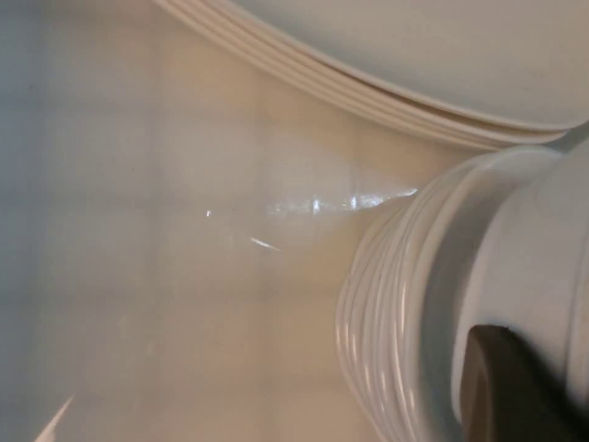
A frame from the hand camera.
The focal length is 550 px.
[request] How far away from the viewer does the dish located at <540, 245> sit?
[reply] Estimated at 10.6 cm.
[request] Tell me the distance from the camera to the point at <302, 339>.
[reply] 24.7 cm, roughly.
[request] What distance separates the point at <564, 214> from the camera?
[reply] Maybe 10.3 cm.
[request] Next, the distance between the dish located at <540, 245> and the point at <302, 339>.
[reply] It comes to 15.6 cm.
[request] Length of the straight line joining the point at <126, 142> and the point at <564, 214>?
[reply] Around 18.6 cm.
[request] Is the point at <126, 142> out past 14 cm from the camera? (yes/no)
[reply] yes
[request] Distance of the point at <180, 120> from the lens?
[reply] The depth is 24.7 cm.
